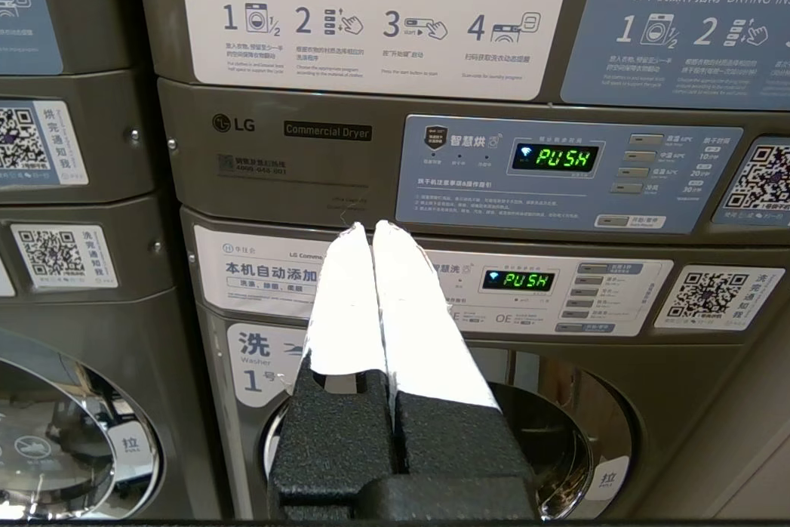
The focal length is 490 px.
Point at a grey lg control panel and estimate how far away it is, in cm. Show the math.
Pixel: (450, 168)
Edge pixels: (400, 169), (718, 181)
Apparent size = sqrt((718 - 400)**2 + (181 - 169)**2) = 318 px
Physical size ~ 28.3 cm
Distance from the camera = focal length * physical size / apparent size = 490 * 28.3 / 318 = 43.6 cm
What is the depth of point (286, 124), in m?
0.424
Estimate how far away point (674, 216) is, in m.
0.452
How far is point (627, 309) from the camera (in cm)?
51.8
